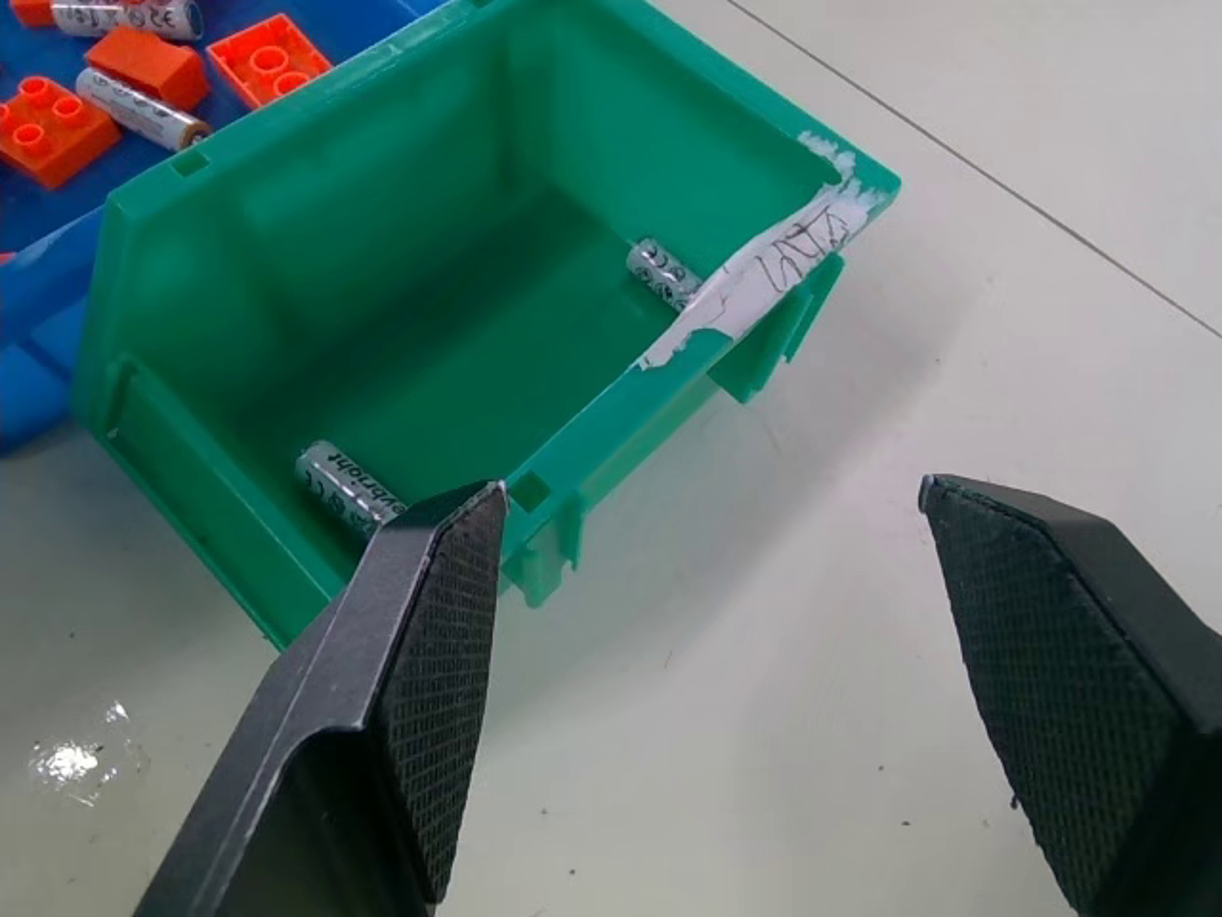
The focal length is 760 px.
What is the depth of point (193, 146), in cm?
17.5
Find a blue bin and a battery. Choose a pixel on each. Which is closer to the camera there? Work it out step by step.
Blue bin: at (58, 243), depth ~ 17.7 cm
Battery: at (350, 491), depth ~ 20.5 cm
Comparison: 17.7 < 20.5
Answer: blue bin
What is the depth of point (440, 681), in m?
0.071
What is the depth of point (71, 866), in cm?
17.9
